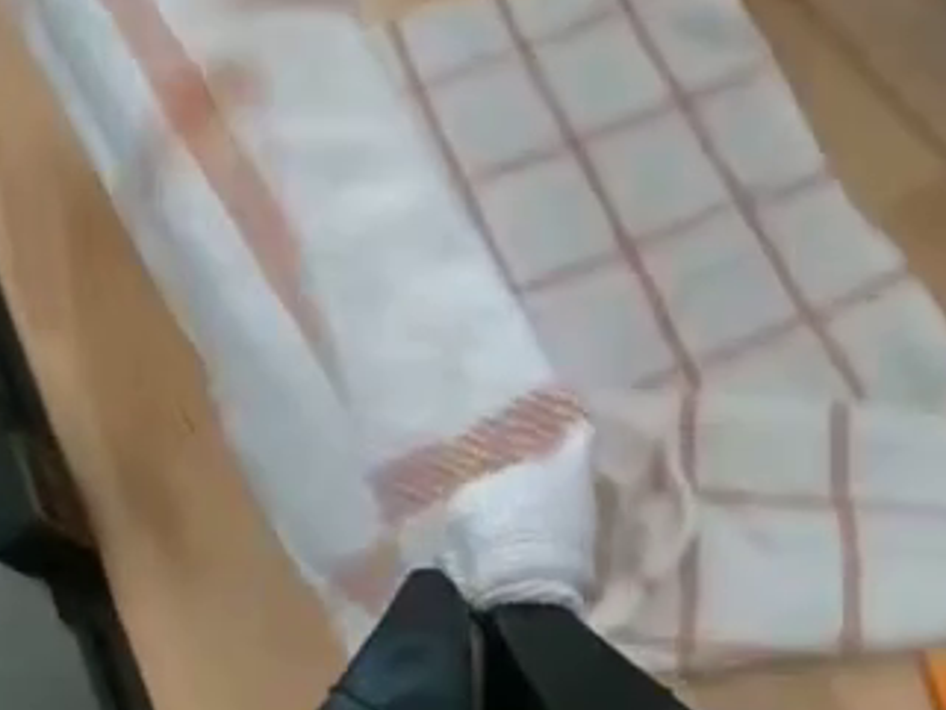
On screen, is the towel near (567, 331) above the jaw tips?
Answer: Yes.
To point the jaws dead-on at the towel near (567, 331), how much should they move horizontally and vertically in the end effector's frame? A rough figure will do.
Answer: Shift 66 millimeters right and 43 millimeters down.
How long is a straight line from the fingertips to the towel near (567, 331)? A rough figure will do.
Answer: That's about 316 millimeters.
